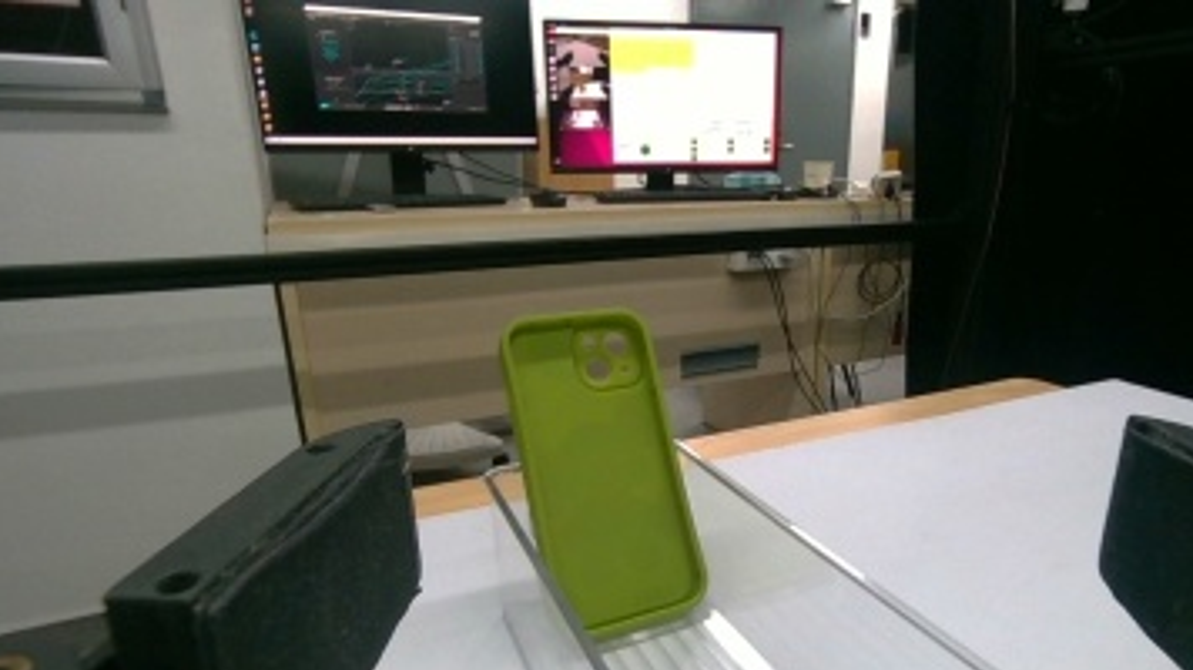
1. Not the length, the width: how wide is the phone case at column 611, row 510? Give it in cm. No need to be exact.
7 cm
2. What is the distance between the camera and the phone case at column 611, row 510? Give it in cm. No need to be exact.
35 cm
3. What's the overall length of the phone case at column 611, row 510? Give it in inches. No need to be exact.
6 in
